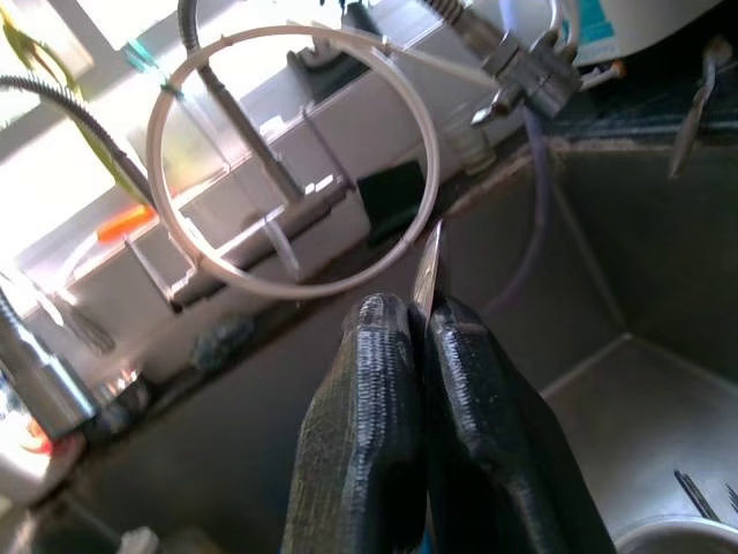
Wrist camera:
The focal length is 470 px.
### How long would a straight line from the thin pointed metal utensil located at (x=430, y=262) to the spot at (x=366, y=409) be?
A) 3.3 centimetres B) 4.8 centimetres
B) 4.8 centimetres

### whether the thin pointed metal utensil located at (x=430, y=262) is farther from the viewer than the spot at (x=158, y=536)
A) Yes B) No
B) No

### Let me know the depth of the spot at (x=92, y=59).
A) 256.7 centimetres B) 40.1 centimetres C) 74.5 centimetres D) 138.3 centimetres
B) 40.1 centimetres

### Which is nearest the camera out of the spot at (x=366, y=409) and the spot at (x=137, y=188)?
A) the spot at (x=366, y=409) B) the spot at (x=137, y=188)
A) the spot at (x=366, y=409)

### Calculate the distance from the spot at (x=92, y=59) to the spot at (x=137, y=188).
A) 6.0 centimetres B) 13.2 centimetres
B) 13.2 centimetres

